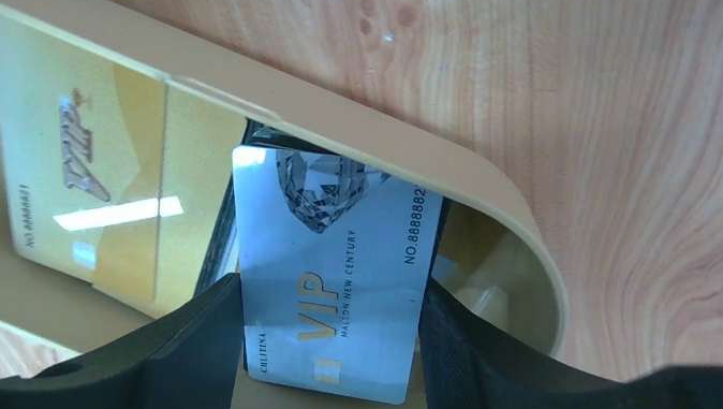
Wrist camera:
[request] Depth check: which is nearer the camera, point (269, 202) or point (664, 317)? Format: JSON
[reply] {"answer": "point (269, 202)"}
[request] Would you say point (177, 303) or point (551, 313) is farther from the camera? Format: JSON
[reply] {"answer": "point (177, 303)"}
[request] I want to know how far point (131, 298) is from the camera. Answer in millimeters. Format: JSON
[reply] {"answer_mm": 157}
